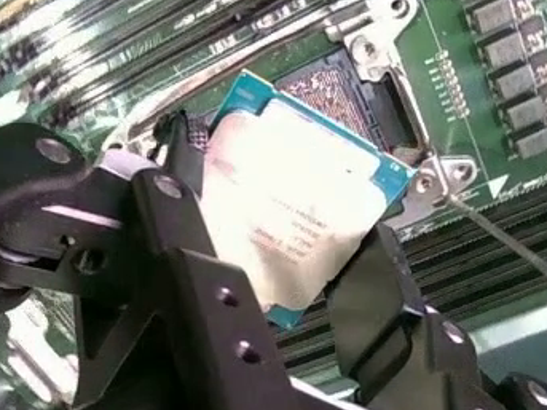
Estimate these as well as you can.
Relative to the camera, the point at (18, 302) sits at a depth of 10.5 cm.
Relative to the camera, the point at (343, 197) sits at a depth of 15.0 cm.
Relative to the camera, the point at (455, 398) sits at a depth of 9.8 cm.
